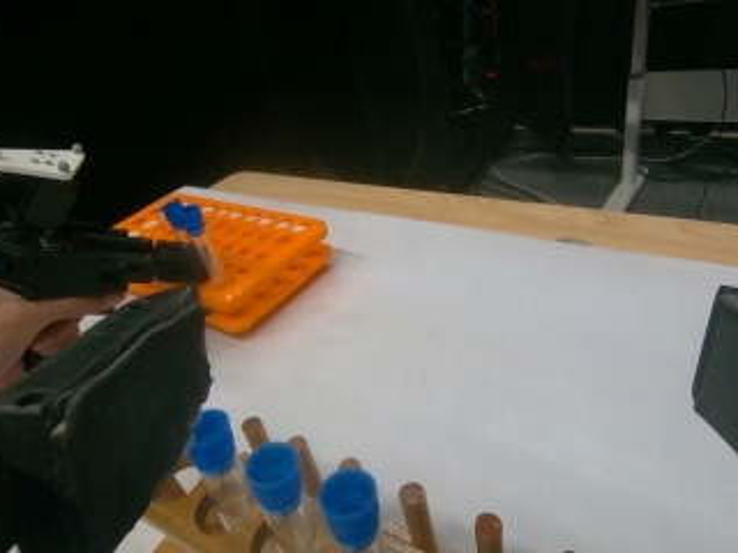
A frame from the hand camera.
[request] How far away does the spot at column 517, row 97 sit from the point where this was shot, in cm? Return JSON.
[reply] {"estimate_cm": 206.3}
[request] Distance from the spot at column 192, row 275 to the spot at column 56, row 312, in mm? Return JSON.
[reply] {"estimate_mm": 91}
